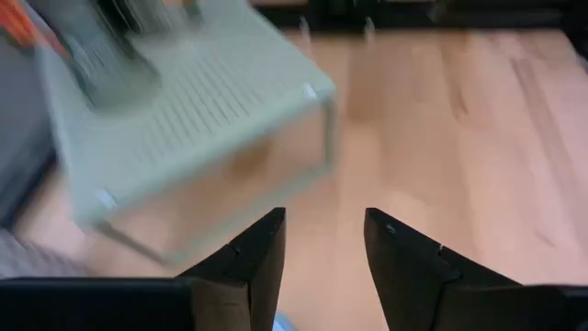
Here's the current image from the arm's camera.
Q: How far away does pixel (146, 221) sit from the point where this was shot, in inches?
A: approx. 13.7 inches
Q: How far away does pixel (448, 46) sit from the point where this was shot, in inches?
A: approx. 18.2 inches
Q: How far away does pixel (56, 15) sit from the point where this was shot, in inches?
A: approx. 10.1 inches
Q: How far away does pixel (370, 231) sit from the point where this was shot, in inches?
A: approx. 3.8 inches
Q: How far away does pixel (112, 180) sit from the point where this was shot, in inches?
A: approx. 8.5 inches
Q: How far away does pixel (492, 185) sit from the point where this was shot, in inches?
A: approx. 12.9 inches
